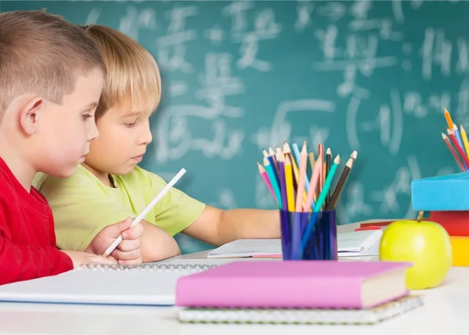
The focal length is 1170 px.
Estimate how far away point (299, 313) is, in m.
1.041
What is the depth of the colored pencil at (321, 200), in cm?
130.0
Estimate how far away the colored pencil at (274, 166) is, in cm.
132.1
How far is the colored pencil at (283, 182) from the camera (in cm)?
130.6
